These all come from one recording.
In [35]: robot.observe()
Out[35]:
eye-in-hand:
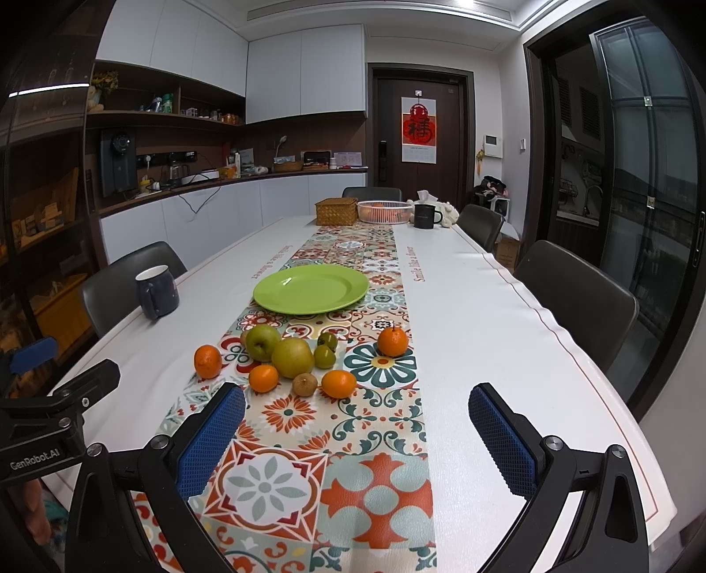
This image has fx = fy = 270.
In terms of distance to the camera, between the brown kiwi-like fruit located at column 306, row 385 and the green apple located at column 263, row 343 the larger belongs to the green apple.
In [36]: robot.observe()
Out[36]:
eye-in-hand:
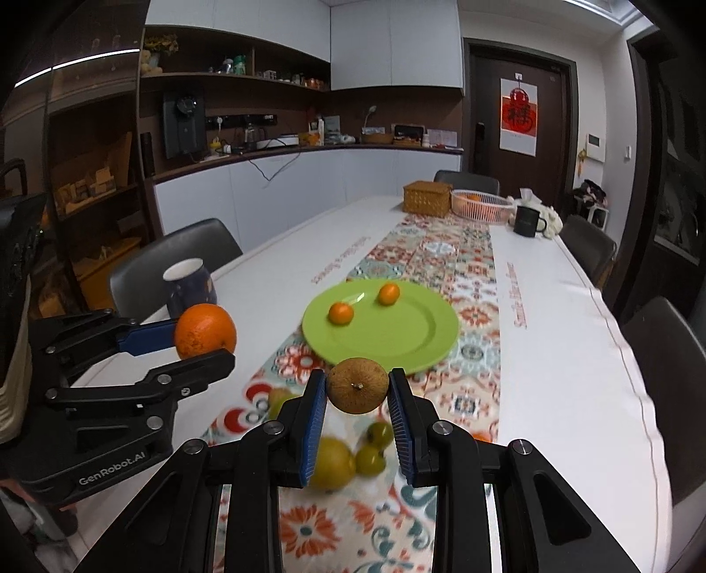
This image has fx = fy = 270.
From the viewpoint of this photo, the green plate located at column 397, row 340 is 35.9 cm away.
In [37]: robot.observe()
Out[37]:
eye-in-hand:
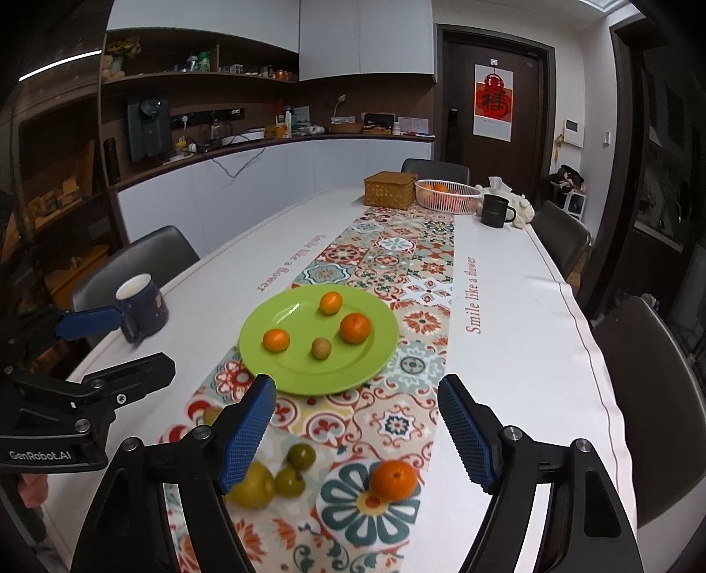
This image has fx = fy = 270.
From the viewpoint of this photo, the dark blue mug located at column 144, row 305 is 34.3 cm away.
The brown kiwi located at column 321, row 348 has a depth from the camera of 33.0 cm.
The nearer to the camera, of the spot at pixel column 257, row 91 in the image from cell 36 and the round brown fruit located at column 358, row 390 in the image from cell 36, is the round brown fruit located at column 358, row 390 in the image from cell 36.
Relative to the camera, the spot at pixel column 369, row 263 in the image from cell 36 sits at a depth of 57.2 cm.
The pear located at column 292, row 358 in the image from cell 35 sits 29.0 cm from the camera.
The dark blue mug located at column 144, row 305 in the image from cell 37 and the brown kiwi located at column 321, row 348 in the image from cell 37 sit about 30.7 cm from each other.
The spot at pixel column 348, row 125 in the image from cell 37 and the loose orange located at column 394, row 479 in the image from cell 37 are 216.5 cm apart.
